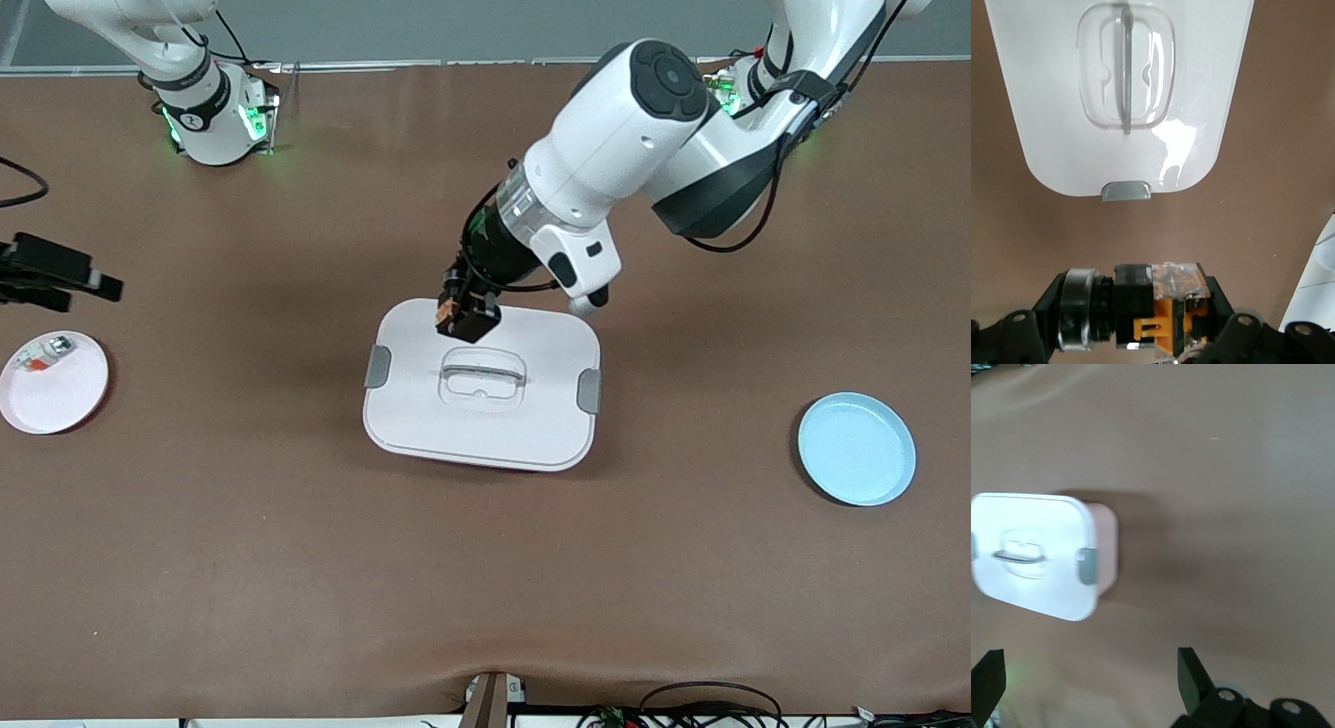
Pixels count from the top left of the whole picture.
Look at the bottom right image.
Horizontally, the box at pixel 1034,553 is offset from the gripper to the left.
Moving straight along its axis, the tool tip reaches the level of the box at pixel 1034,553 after 0.414 metres.
